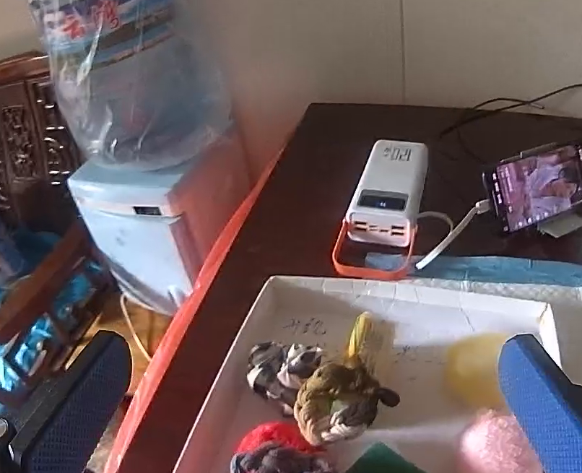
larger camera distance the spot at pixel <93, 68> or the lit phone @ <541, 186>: The spot at pixel <93, 68>.
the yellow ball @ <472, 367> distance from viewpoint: 30.4 centimetres.
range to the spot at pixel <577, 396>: 7.6 centimetres.
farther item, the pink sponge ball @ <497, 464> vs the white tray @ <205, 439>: The white tray.
